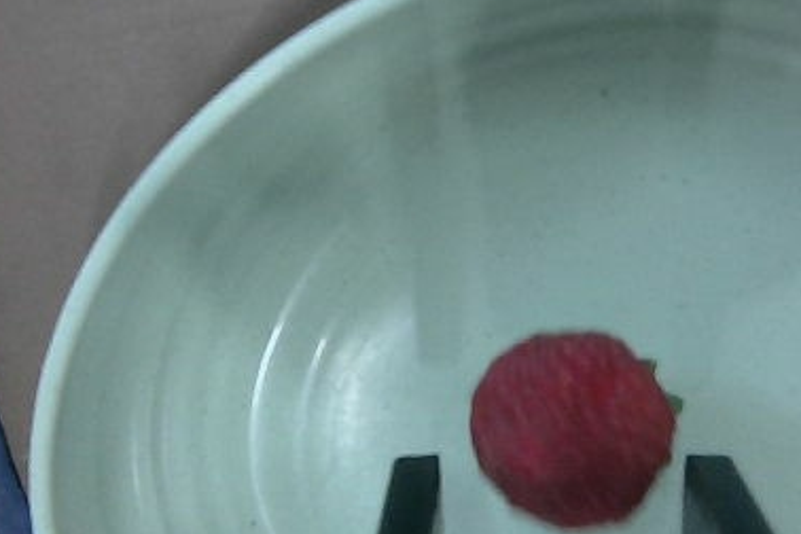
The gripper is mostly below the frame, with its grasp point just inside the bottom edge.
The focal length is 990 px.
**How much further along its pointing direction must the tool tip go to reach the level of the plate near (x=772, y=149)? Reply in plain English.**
Moving straight along its axis, the tool tip reaches the level of the plate near (x=772, y=149) after 1.1 centimetres.

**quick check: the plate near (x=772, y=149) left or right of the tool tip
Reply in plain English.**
With the gripper as reference, the plate near (x=772, y=149) sits to the right.

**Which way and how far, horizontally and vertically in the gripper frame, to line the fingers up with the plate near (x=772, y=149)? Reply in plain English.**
Aligning the claw with the plate near (x=772, y=149) in gripper coordinates takes 3.2 centimetres to the right and 5.7 centimetres up.

